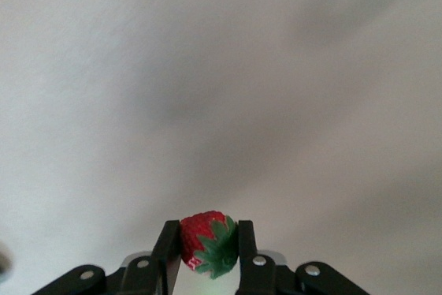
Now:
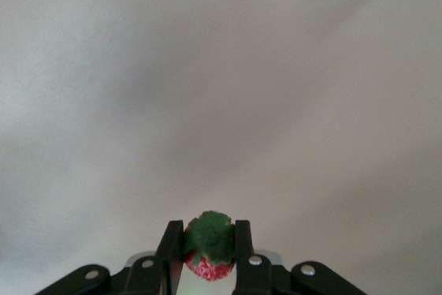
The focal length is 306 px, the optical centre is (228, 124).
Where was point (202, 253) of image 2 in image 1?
moved
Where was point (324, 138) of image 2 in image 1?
[365, 142]
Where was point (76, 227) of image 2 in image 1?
[89, 234]
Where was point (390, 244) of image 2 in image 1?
[436, 256]
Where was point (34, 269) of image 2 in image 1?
[50, 272]
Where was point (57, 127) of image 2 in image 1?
[60, 132]
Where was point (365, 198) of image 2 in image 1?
[410, 208]
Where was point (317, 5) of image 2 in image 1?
out of view
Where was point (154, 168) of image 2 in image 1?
[168, 175]
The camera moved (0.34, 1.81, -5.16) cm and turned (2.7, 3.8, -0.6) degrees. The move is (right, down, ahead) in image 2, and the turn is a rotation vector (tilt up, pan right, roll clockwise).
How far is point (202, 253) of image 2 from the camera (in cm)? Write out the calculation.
Match in image 1: it moved, so can't triangulate
Estimated depth ≈ 14.5 cm
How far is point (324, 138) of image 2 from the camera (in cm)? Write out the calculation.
Match in image 1: (365, 142)
Lens distortion: small
Without the rotation = (365, 142) rotated by (-2.7, -3.8, 0.6) degrees = (342, 157)
Disparity in y = 157 - 138 = 19 px
Pixels from centre = 157 - 124 = 33 px
Depth = (focal length * move down - pixels from centre * move ahead) / disparity = (306 * 1.81 - 33 * (-5.16)) / 19 = (553.86 - (-170.28)) / 19 = 724.14 / 19 = 38.1 cm
